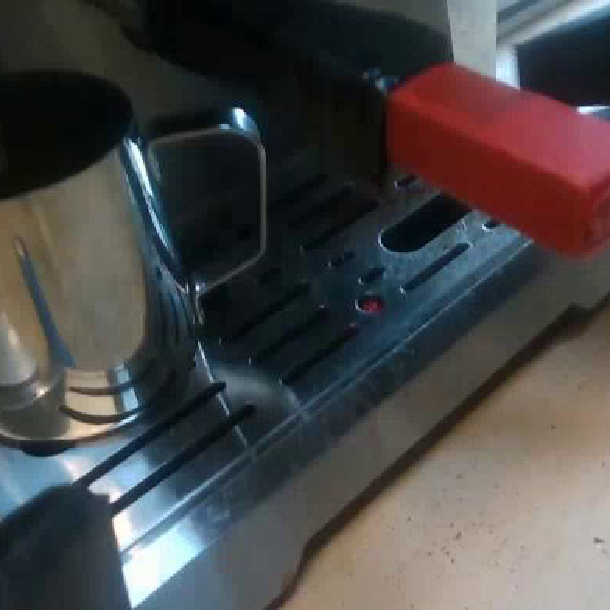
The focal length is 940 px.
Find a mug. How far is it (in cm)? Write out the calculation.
Pixel: (55, 291)
Endpoints: (86, 75), (86, 438)
Size in pixels = 438 - 75 = 363 px
True size ≈ 10.9 cm
Distance = focal length * true size / size in pixels = 940 * 10.9 / 363 = 28.2 cm
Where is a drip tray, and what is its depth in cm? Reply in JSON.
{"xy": [377, 315], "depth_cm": 33.8}
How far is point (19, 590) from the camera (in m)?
0.096
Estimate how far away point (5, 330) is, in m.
0.266
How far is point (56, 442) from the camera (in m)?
0.292
